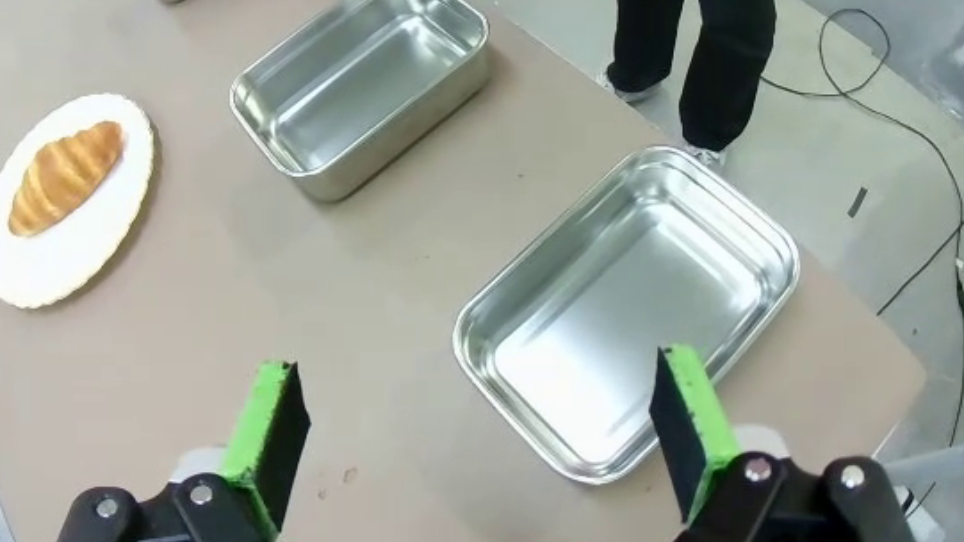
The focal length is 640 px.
Choose which is wider in reality, the container at (375, 72) or the bread at (70, 166).
Answer:
the container
what's the camera-frame offset from the bread at (70, 166) to the container at (375, 72) (left/right, up/down, forward/back)?
Answer:
right by 0.275 m; up by 0.076 m; forward by 0.017 m
Taking the white plate at (38, 270) as reference, does the container at (375, 72) lie to the right or left of it in the picture?
Answer:
right
